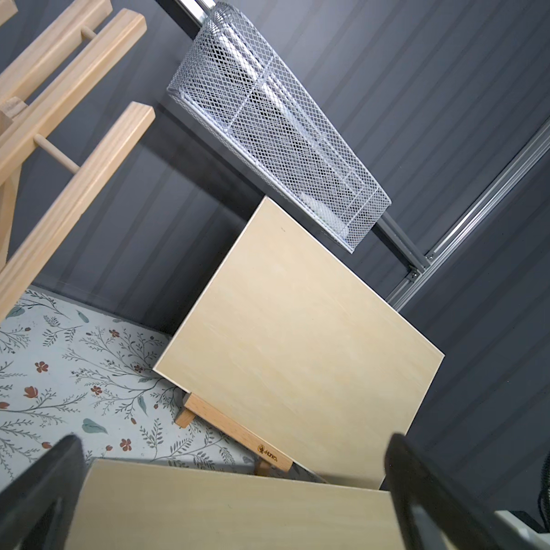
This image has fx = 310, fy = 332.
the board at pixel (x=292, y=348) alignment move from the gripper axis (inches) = right by 3.8 and down by 9.2
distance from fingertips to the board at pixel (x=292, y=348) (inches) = 16.3
